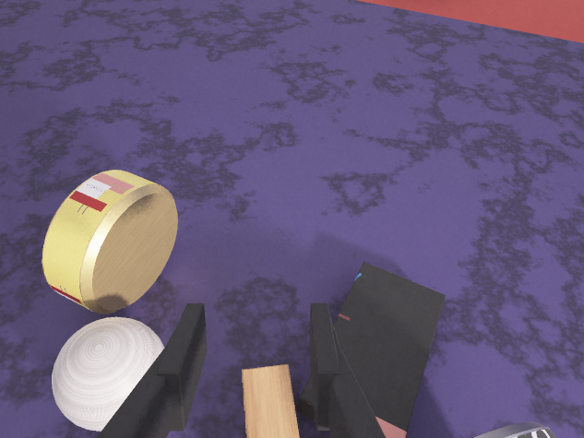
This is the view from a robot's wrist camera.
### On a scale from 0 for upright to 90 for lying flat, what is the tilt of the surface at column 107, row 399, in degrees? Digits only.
40

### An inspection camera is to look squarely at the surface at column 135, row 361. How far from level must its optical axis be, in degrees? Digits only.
53

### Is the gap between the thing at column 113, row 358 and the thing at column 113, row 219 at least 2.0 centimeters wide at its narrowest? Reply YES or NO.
NO

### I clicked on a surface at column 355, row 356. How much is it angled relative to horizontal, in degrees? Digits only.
0

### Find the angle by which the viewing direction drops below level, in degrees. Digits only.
48

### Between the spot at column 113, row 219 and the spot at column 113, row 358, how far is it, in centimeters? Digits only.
7.2

